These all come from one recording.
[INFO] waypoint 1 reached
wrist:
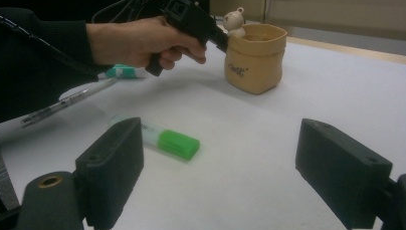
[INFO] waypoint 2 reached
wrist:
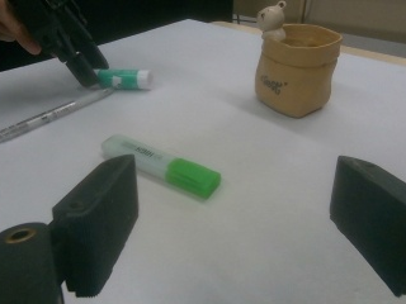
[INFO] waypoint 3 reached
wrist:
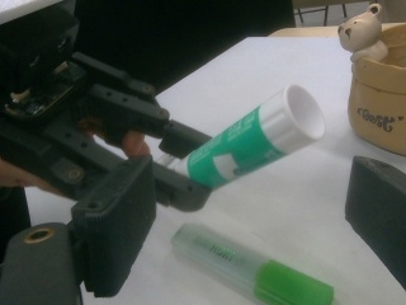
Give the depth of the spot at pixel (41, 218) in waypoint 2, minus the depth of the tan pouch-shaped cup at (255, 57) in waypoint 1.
-6.6 cm
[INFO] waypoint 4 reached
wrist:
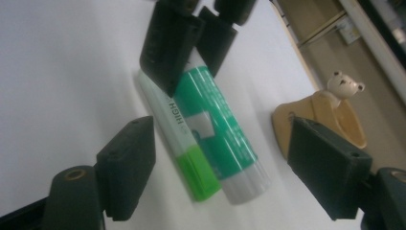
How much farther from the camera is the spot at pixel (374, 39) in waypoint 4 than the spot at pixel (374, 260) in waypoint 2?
111.2 cm
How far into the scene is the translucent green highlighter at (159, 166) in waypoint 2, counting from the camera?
23.2 cm
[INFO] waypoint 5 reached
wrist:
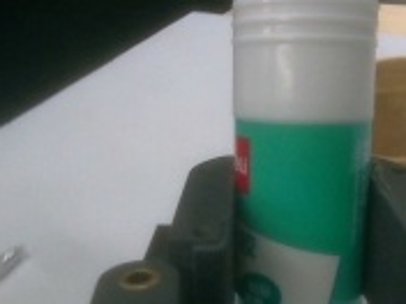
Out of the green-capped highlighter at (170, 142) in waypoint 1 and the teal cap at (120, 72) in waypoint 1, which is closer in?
The green-capped highlighter
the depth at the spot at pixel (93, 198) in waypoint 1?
6.4 cm
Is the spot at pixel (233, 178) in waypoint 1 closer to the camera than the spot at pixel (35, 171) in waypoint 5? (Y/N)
Y
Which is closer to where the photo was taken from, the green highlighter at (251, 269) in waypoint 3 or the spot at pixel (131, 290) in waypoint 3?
The green highlighter at (251, 269) in waypoint 3
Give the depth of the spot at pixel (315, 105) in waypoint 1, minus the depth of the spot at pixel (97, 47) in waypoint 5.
-71.6 cm
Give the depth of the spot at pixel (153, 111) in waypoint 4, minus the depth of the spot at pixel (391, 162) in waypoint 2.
-5.8 cm
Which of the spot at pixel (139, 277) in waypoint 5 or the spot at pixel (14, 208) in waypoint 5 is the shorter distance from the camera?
The spot at pixel (139, 277) in waypoint 5
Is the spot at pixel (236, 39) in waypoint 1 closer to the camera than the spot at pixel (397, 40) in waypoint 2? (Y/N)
Y
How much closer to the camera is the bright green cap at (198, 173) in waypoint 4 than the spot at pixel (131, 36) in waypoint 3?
71.8 cm
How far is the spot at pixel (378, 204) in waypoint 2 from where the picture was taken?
7.6 cm
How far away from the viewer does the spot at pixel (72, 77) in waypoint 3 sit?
16.1 cm
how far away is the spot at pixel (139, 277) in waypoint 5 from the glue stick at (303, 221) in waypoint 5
2.9 cm
